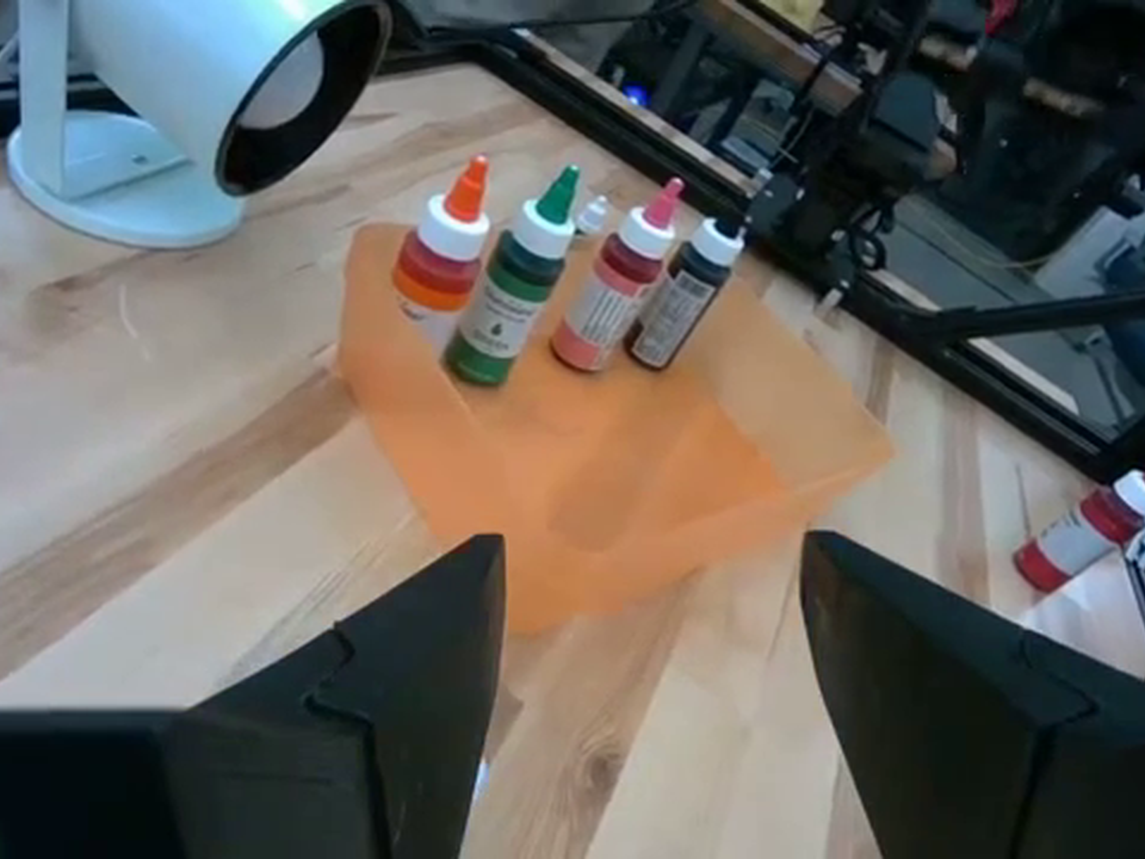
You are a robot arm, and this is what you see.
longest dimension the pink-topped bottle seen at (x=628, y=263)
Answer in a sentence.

I'd put the pink-topped bottle seen at (x=628, y=263) at 0.118 m.

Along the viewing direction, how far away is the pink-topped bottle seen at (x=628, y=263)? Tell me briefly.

Approximately 0.409 m.

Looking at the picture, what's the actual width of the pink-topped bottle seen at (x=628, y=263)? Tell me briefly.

Something like 0.034 m.

